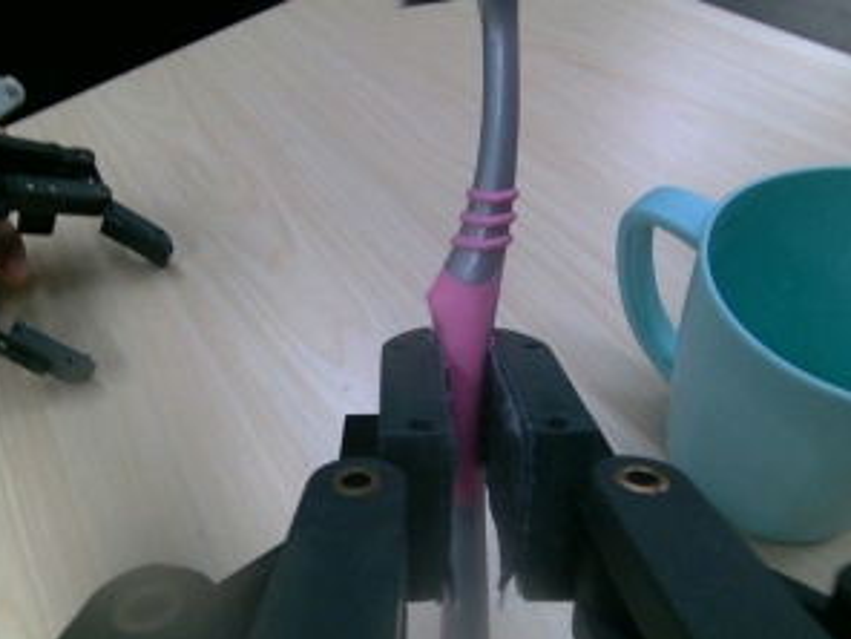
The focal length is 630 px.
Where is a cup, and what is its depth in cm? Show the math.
Pixel: (835, 361)
Edges: (816, 168), (816, 539)
Size in pixels = 539 - 168 = 371 px
Actual size ≈ 11.7 cm
Depth = focal length · actual size / size in pixels = 630 · 11.7 / 371 = 19.9 cm
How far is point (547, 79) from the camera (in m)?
0.41
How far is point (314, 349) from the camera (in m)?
0.30
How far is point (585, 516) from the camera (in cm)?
7.4
